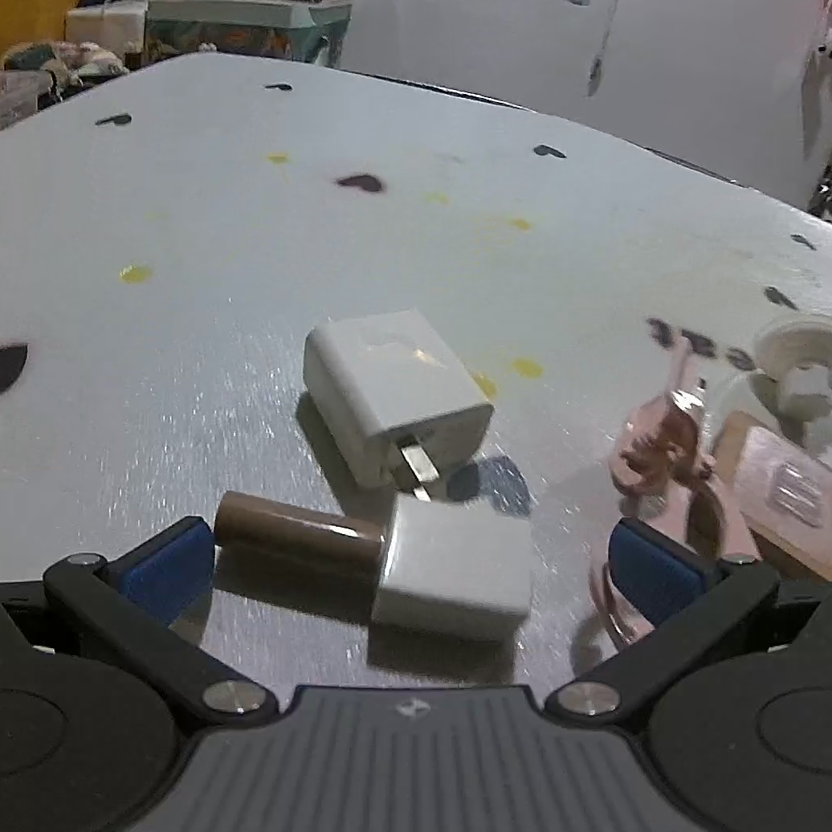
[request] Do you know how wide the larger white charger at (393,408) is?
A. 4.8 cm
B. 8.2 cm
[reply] A.
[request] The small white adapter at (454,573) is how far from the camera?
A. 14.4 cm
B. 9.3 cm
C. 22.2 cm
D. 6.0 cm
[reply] A.
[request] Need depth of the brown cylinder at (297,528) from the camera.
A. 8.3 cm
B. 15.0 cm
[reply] B.
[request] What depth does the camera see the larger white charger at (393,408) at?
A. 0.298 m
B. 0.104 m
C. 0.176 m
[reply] C.
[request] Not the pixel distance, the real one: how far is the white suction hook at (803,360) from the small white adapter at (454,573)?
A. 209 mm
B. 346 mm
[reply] A.
